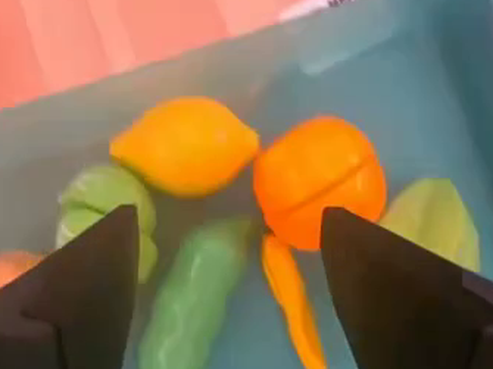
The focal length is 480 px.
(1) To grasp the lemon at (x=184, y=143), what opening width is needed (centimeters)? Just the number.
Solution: 4.6
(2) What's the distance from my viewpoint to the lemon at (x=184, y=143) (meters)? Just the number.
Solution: 0.195
